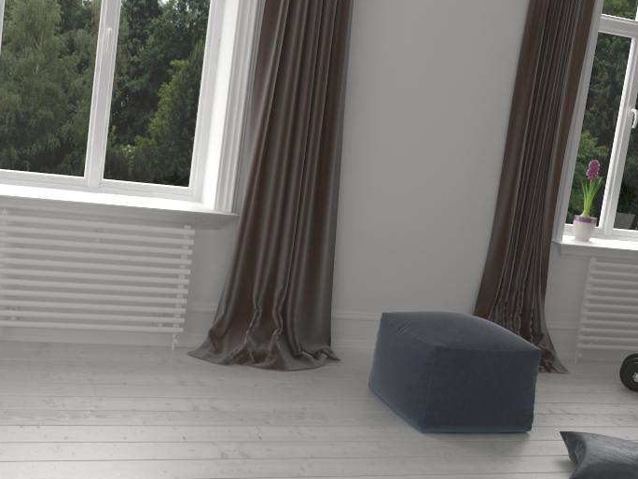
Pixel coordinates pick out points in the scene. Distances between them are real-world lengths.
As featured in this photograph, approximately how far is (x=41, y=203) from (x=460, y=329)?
191 cm

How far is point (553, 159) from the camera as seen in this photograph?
4.54 m

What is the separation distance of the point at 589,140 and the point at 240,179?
2.34 metres

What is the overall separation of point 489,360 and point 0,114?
2.52 m

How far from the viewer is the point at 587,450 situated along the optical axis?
3113mm

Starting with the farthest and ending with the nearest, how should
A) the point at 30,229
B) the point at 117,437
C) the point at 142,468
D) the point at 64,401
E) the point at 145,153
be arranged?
1. the point at 145,153
2. the point at 30,229
3. the point at 64,401
4. the point at 117,437
5. the point at 142,468

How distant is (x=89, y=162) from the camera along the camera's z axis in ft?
13.4

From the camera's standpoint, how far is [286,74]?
12.7ft

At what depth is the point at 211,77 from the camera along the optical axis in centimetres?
419

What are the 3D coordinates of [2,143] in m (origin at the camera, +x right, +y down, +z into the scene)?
(-1.53, -0.47, 3.93)

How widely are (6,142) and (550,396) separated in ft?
9.58

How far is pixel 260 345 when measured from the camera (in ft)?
13.0

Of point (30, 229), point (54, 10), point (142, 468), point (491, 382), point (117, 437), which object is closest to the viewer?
point (142, 468)

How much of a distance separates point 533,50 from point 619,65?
1.01 metres

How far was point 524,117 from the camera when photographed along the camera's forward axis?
4.41 metres

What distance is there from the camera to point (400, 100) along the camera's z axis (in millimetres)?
4233

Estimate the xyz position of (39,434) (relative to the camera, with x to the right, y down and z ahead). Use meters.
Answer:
(-0.95, 0.67, 2.80)

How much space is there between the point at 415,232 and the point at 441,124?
1.90 feet

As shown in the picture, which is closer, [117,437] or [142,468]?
[142,468]

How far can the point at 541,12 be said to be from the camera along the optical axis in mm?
4343

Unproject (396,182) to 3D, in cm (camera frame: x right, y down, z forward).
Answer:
(40, -30, 431)

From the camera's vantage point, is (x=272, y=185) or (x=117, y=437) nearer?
(x=117, y=437)

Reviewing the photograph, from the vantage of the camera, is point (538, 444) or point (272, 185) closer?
point (538, 444)
